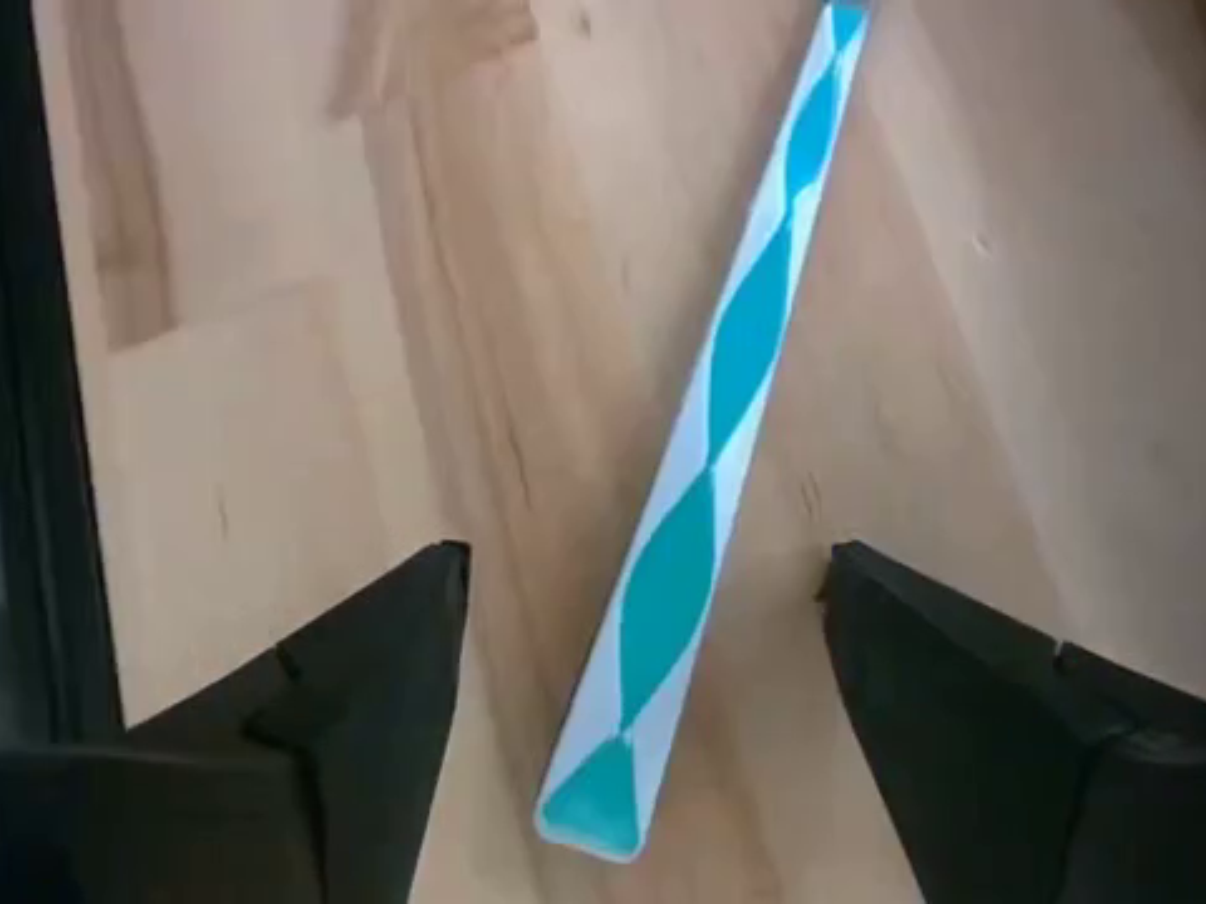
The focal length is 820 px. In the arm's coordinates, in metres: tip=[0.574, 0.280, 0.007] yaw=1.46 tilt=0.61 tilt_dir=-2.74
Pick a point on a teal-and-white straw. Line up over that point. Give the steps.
Teal-and-white straw: pixel (722, 413)
Going straight down, the gripper lands at: (664, 586)
Error right in the picture ≈ 0.008 m
Error up in the picture ≈ 0.023 m
Picture right, in the arm's axes = (cos(yaw), sin(yaw)) = (cos(1.46), sin(1.46)) = (0.111, 0.994)
Picture up, in the arm's axes = (-sin(yaw), cos(yaw)) = (-0.994, 0.111)
Move = error right · picture right + error up · picture up = 0.008 · (0.111, 0.994) + 0.023 · (-0.994, 0.111) = (-0.022, 0.011) m
Goal = tip + move = (0.574, 0.280) + (-0.022, 0.011) = (0.552, 0.291) m
Length of the move = √((-0.022)² + 0.011²) = 0.025 m
Already lined up (within 0.02 m)? 0.025 ≥ 0.02, so no
